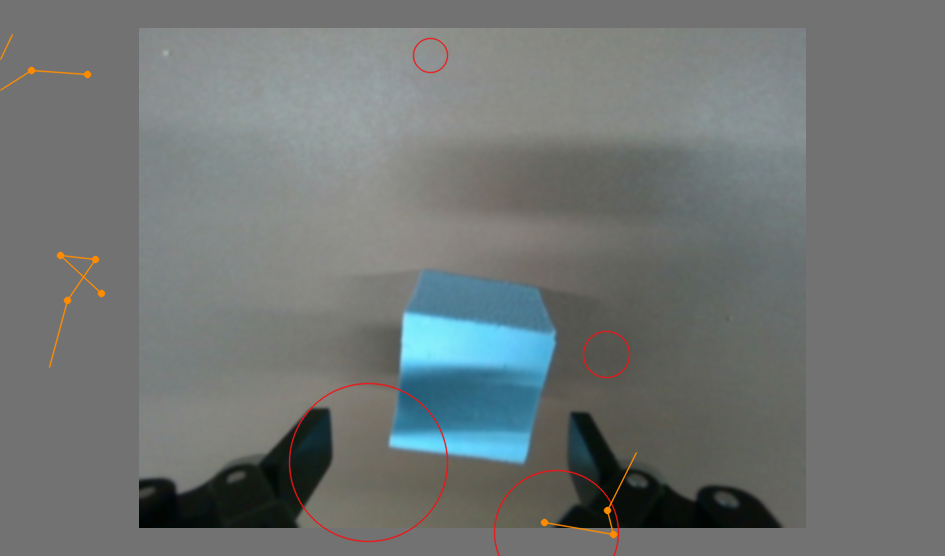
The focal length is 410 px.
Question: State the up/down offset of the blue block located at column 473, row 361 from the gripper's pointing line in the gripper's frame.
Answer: Up by 35 mm

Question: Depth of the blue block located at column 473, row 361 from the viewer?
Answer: About 148 mm

